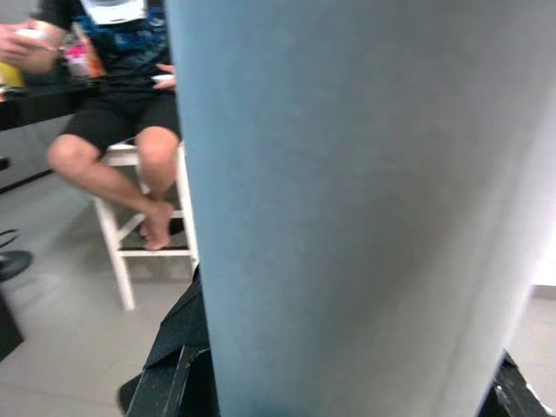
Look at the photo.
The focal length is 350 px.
1. Give an estimate of the distance between the spot at pixel <339, 127> and the white stool at <108, 224>. Report lengths in mm. Tell me briefly.
Estimated: 1216 mm.
2. If you measured from the camera, would the white stool at <108, 224> or the spot at pixel <186, 341> be closer? Tell me briefly.
The spot at pixel <186, 341>, by the look of it.
3. How far are the spot at pixel <186, 341> and the spot at pixel <311, 344> from each other (mm)? Tell me briefly.
About 24 mm apart.
